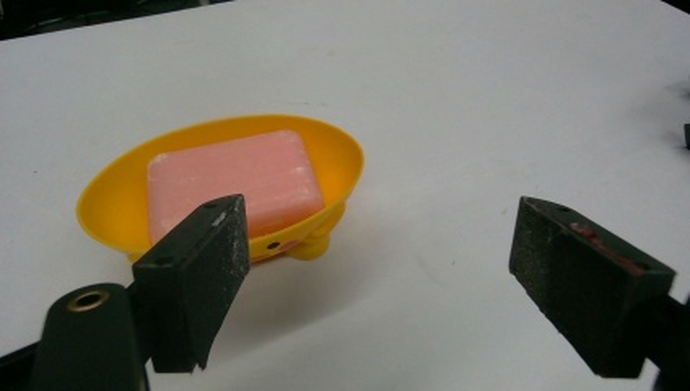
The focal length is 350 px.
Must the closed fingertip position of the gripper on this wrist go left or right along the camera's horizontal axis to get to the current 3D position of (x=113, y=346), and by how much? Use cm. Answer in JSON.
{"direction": "left", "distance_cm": 4.4}

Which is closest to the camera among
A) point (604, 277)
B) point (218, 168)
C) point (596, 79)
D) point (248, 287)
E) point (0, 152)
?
point (604, 277)

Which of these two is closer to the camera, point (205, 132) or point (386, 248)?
point (205, 132)

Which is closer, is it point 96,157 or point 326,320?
point 326,320

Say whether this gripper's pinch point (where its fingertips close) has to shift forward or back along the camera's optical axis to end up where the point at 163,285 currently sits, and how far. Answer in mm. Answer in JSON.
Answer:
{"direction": "back", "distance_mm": 49}

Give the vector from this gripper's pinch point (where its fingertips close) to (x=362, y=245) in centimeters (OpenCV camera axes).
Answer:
(0.0, 2.2, 9.6)

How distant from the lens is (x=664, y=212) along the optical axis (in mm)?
240

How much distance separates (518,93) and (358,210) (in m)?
0.189

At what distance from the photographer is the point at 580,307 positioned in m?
0.073

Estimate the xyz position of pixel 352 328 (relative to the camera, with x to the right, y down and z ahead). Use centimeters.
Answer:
(0.4, 6.8, 18.2)

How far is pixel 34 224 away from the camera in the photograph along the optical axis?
204 millimetres

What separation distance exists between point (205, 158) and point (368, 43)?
0.223 m

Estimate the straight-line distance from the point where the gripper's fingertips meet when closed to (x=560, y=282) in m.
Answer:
0.054

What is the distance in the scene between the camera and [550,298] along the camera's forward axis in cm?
8.1

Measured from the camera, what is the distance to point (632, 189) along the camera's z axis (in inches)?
9.82

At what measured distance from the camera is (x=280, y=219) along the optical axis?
158 millimetres

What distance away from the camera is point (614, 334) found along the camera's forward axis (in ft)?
0.217

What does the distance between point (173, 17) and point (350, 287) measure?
31.0 centimetres

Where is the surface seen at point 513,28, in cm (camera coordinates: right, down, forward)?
(17.6, -17.5, 36.6)

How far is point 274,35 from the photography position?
327 millimetres

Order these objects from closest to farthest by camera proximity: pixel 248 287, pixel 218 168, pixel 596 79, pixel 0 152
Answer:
pixel 218 168 < pixel 248 287 < pixel 0 152 < pixel 596 79

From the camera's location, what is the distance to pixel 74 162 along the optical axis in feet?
0.759

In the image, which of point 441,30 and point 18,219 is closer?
point 18,219

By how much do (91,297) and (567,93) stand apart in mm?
361

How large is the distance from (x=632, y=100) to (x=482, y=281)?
0.245 metres

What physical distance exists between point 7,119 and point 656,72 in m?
0.550

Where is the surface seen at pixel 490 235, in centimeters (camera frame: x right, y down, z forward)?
(9.0, 2.5, 21.9)
